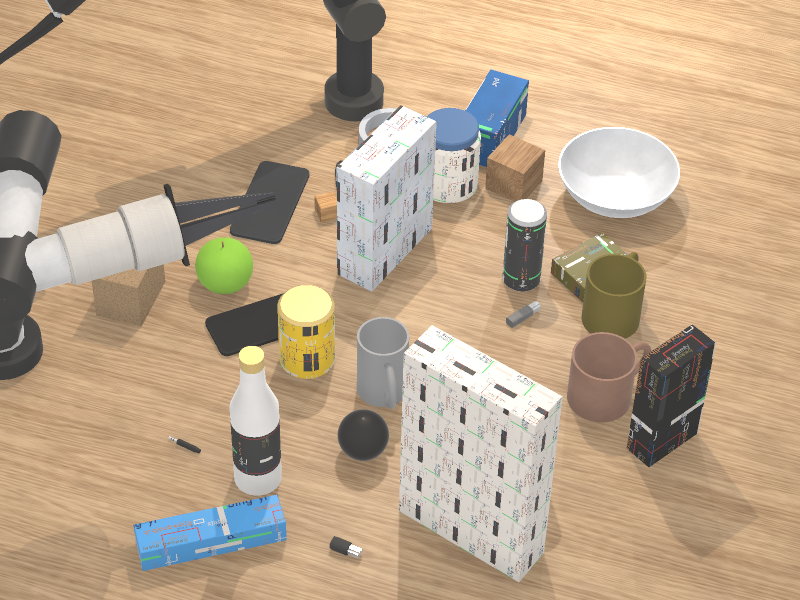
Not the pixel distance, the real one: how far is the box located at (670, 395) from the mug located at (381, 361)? ~0.37 meters
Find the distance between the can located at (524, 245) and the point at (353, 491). ~0.42 meters
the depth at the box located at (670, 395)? ~2.46 meters
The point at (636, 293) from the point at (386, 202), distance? ~0.35 meters
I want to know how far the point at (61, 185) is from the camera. ~2.88 meters
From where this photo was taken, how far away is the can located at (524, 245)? ~2.68 meters
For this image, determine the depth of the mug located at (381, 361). ~2.54 meters
